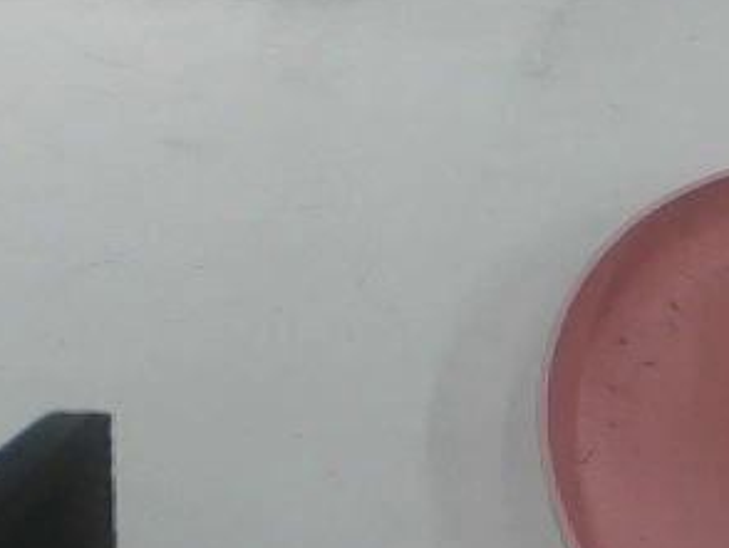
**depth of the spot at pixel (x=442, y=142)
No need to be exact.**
The estimated depth of the spot at pixel (x=442, y=142) from the camera is 479 mm.

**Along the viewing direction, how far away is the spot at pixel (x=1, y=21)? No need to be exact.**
In camera coordinates, the spot at pixel (x=1, y=21) has a depth of 548 mm.

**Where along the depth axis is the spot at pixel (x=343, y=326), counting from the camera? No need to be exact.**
The range from the camera to the spot at pixel (x=343, y=326) is 434 mm.

